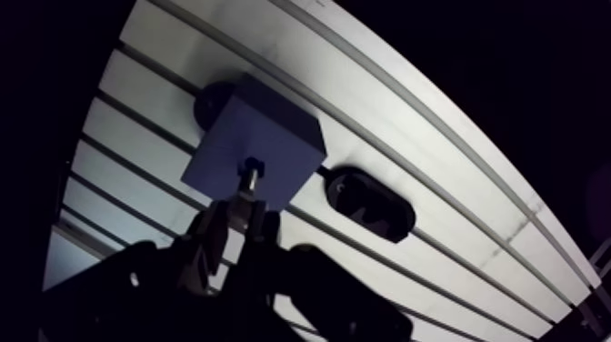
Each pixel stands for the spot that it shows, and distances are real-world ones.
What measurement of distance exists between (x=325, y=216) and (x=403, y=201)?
78 mm

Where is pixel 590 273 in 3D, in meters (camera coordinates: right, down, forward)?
(0.498, 0.160, 0.432)

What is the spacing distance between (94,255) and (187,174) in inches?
8.61

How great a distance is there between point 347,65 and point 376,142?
79mm

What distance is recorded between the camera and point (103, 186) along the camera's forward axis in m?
0.317

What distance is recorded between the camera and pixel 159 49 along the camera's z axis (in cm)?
25.6

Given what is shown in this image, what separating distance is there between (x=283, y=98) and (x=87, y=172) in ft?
0.705

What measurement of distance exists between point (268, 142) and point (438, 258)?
0.265 m

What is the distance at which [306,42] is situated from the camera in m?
0.260

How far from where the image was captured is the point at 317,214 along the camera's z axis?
0.340m

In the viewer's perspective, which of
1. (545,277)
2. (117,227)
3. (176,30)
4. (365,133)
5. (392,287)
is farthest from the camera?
(545,277)

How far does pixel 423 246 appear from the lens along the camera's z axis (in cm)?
36.9

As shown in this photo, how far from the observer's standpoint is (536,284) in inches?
16.71

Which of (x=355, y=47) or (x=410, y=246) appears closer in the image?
(x=355, y=47)

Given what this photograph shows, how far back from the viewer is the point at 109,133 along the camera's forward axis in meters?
0.290

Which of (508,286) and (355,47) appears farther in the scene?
(508,286)

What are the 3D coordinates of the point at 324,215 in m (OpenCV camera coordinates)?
(0.022, 0.034, 0.342)

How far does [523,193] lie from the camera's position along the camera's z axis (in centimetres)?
34.0

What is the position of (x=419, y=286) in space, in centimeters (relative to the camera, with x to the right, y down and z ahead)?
(14.6, 13.1, 40.2)

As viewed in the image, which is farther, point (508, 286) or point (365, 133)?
point (508, 286)

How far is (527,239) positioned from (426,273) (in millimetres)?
145

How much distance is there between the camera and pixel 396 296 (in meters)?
0.410

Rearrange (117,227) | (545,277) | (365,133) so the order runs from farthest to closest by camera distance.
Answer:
(545,277) → (117,227) → (365,133)
